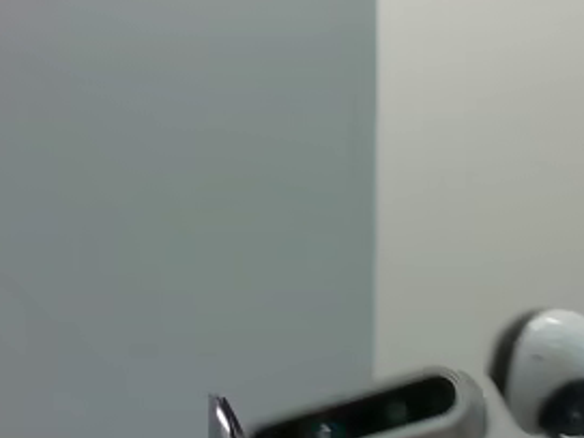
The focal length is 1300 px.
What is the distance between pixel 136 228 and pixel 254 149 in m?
0.10

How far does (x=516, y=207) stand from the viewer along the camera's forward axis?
9.143 ft

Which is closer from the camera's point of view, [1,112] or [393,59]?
[1,112]

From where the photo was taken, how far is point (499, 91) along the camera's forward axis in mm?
2809

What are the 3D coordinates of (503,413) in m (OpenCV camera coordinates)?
(0.432, 0.400, 2.732)

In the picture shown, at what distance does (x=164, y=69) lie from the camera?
92.6 cm

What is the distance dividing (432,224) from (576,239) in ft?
0.96

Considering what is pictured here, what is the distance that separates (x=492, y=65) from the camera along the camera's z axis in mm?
2814

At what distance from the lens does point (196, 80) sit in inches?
36.37

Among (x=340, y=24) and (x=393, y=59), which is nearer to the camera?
(x=340, y=24)

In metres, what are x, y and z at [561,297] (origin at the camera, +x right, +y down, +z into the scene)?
(0.553, 0.162, 2.752)

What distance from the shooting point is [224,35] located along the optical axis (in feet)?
3.04

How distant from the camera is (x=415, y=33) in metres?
2.85

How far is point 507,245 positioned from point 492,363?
1.838ft

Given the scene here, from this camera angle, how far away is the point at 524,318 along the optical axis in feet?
7.30

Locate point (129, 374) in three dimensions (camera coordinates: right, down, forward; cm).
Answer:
(-11.2, 10.8, 89.5)

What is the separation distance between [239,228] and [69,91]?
0.16 metres

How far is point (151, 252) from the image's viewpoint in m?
0.91

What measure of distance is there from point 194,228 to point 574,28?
6.687ft

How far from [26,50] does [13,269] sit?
6.28 inches
